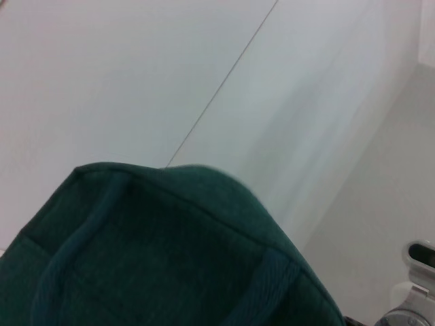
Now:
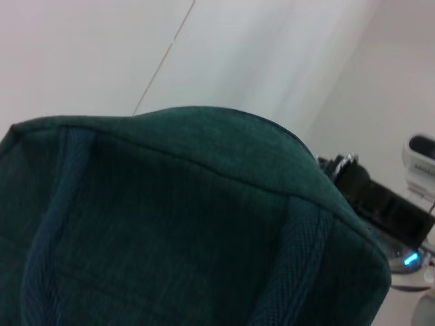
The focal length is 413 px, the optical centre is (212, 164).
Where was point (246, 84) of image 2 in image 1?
[268, 152]
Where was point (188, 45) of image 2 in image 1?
[216, 116]
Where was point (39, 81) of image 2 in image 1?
[86, 140]
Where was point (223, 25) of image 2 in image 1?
[249, 100]
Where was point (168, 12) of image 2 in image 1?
[201, 88]
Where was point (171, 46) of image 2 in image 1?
[201, 116]
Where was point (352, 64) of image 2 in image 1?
[375, 140]
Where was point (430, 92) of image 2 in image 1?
out of view
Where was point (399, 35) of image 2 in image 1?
[422, 116]
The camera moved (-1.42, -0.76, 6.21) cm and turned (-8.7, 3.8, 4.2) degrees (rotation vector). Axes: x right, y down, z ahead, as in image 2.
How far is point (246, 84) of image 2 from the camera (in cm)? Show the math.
In image 1: (268, 152)
Lens distortion: small
Corrected for the turn = (268, 152) rotated by (8.7, -3.8, -4.2) degrees = (238, 86)
Disparity in x = 238 - 246 = -8 px, too small to triangulate
Depth by eye ≈ 89.7 cm
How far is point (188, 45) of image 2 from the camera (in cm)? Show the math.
In image 1: (216, 116)
Lens distortion: small
Corrected for the turn = (216, 116) rotated by (8.7, -3.8, -4.2) degrees = (182, 52)
Disparity in y = 52 - 45 = 7 px, too small to triangulate
Depth by eye ≈ 66.3 cm
